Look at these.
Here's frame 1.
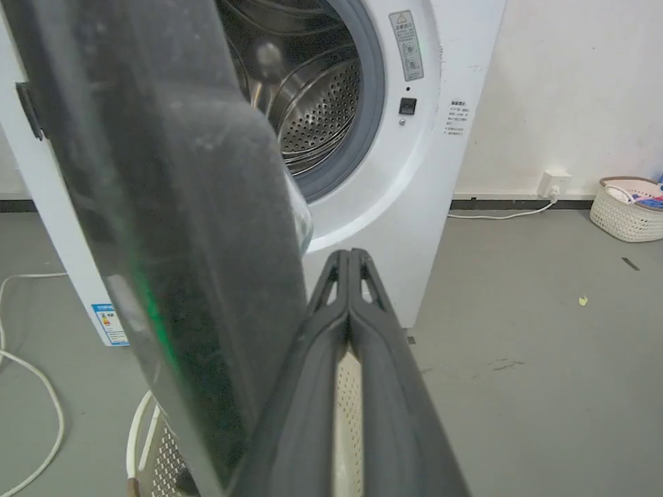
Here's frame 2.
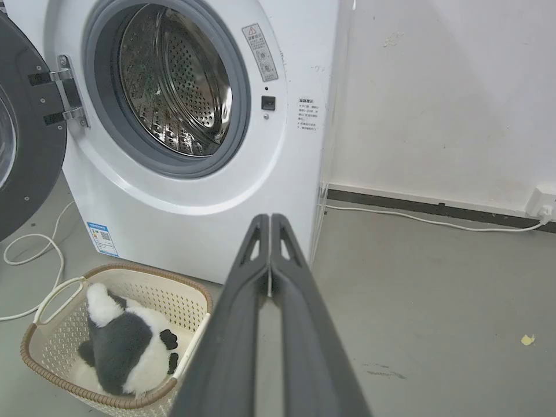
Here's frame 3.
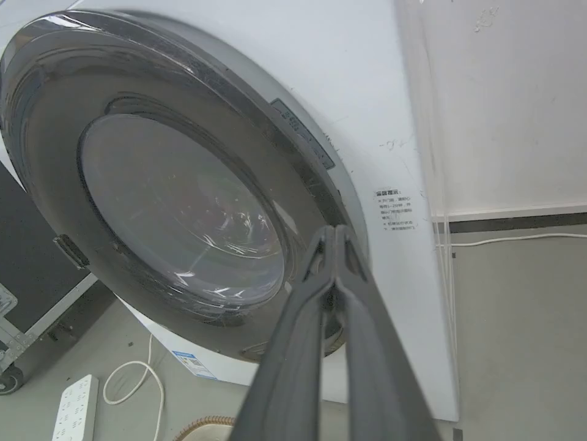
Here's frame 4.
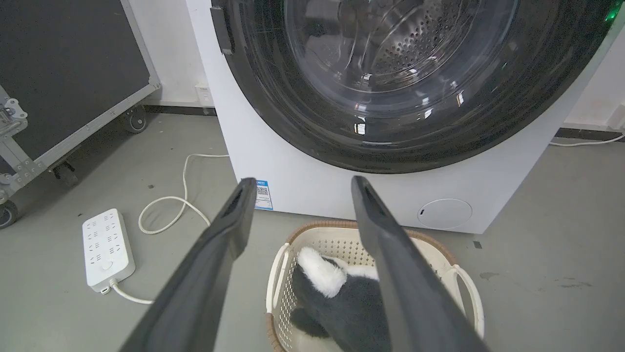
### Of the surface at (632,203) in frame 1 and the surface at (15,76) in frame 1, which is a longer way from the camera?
The surface at (632,203) in frame 1.

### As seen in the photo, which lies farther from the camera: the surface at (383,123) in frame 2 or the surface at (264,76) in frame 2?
The surface at (383,123) in frame 2.

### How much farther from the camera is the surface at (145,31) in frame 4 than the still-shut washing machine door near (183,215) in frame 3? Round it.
49 cm.

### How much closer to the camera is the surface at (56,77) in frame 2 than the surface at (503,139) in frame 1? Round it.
55 cm.

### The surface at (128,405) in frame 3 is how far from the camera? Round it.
Around 82 cm.

